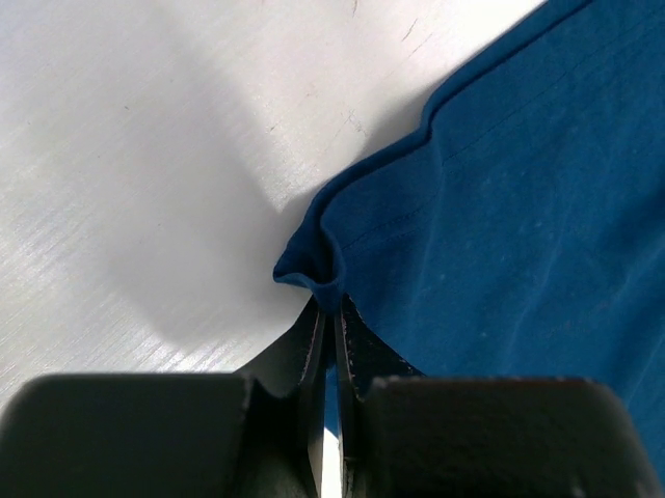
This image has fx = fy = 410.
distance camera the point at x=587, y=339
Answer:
The camera is 8.4 inches from the point at x=587, y=339.
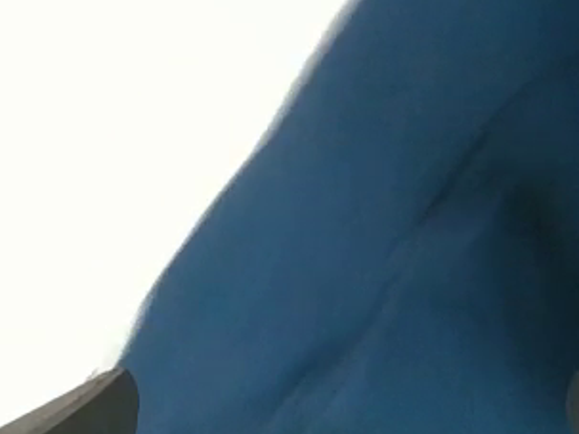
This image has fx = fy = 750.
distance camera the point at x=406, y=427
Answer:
The camera is 9.5 inches from the point at x=406, y=427.
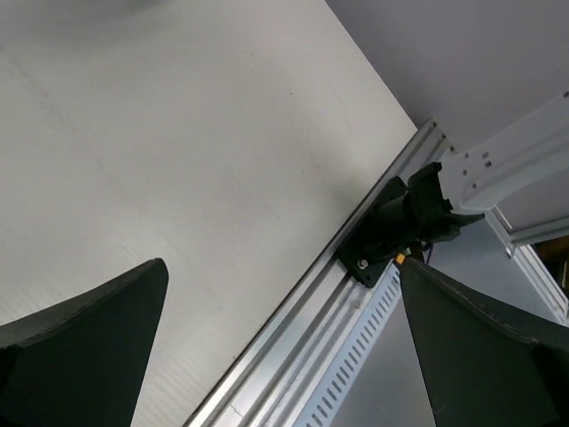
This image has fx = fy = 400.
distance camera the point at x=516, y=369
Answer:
The camera is 2.9 inches from the point at x=516, y=369.
